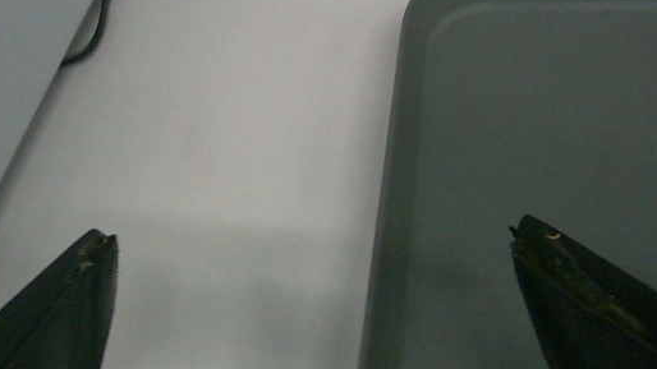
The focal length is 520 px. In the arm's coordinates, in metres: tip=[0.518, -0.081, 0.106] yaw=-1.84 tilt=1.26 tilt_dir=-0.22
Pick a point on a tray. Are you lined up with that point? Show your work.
Tray: pixel (533, 128)
Where the gripper would land if lowered vertically: (332, 344)
Gap right in the image ~ 0.074 m
Gap up in the image ~ 0.061 m
Image right, in the arm's axes = (cos(yaw), sin(yaw)) = (cos(-1.84), sin(-1.84)) = (-0.266, -0.964)
Image up, in the arm's axes = (-sin(yaw), cos(yaw)) = (0.964, -0.266)
Move = gap right * image right + gap up * image up = 0.074 * (-0.266, -0.964) + 0.061 * (0.964, -0.266) = (0.039, -0.088) m
New position = tip + move = (0.518, -0.081) + (0.039, -0.088) = (0.557, -0.169) m
Length of the move = sqrt(0.039**2 + (-0.088)**2) = 0.096 m
Lined up (within 0.02 m)? 0.096 >= 0.02, so no
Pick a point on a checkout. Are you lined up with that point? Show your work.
Checkout: pixel (265, 64)
Where the gripper would land if lowered vertically: (332, 344)
Gap right in the image ~ -0.017 m
Gap up in the image ~ 0.117 m
Image right, in the arm's axes = (cos(yaw), sin(yaw)) = (cos(-1.84), sin(-1.84)) = (-0.266, -0.964)
Image up, in the arm's axes = (-sin(yaw), cos(yaw)) = (0.964, -0.266)
Move = gap right * image right + gap up * image up = -0.017 * (-0.266, -0.964) + 0.117 * (0.964, -0.266) = (0.117, -0.015) m
New position = tip + move = (0.518, -0.081) + (0.117, -0.015) = (0.635, -0.096) m
Length of the move = sqrt(0.117**2 + (-0.015)**2) = 0.118 m
Lined up (within 0.02 m)? 0.118 >= 0.02, so no
